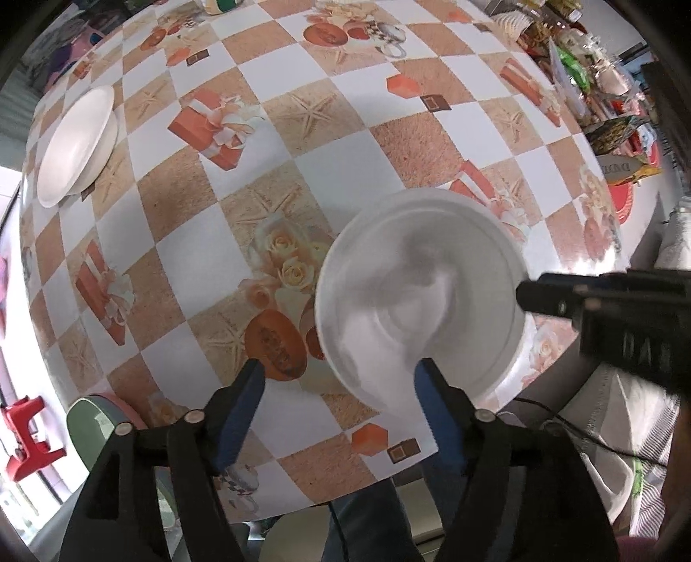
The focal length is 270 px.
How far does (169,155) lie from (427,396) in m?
0.259

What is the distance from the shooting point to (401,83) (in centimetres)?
17.9

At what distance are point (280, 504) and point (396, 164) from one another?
0.323 m

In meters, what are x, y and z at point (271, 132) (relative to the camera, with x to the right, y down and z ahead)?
(-0.054, -0.128, 0.178)

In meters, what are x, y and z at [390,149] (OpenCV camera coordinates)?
(0.039, -0.111, 0.181)

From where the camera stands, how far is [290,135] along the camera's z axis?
0.179 meters

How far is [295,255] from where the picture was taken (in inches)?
7.46

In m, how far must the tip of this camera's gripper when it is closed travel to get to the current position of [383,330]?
0.049

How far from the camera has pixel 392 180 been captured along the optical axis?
0.596 ft

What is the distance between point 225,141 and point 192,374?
0.194 meters

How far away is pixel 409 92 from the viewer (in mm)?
180

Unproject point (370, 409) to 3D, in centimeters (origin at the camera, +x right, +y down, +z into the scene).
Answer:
(2.4, 9.2, 19.6)

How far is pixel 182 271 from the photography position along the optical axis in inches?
7.19

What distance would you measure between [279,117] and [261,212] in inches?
3.27

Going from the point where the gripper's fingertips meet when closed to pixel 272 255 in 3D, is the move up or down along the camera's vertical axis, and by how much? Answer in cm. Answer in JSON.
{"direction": "up", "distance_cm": 6.3}

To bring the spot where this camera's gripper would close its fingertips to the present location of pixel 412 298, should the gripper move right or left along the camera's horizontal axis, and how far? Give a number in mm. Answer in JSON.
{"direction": "right", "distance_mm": 48}

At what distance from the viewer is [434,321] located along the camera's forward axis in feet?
0.567

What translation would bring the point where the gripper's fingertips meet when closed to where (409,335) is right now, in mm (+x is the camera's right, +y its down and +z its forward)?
(47, -7, 42)

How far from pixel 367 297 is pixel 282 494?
20.6cm

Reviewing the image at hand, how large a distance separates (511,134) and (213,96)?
0.938 feet

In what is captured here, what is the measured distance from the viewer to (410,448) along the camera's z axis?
198mm

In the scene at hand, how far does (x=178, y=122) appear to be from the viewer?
0.569 ft
